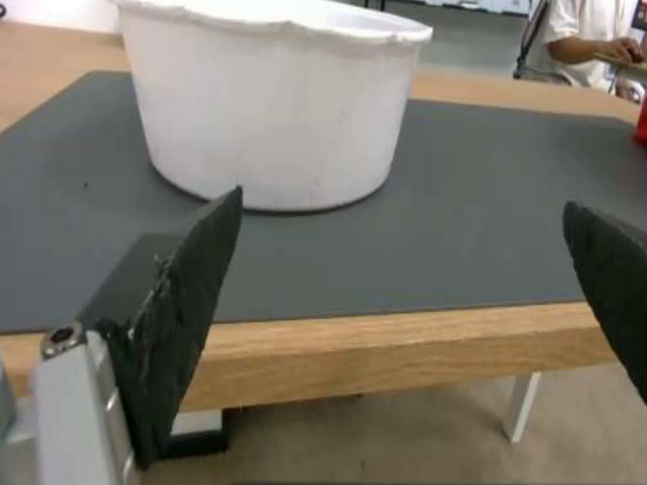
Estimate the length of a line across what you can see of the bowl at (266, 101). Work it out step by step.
Actual size ≈ 19.4 cm
Opposite edges: (131, 77), (401, 125)
Apparent size = sqrt((401 - 131)^2 + (125 - 77)^2) = 274 px
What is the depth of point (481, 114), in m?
0.65
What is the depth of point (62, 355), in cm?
7.1
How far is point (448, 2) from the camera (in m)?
2.97
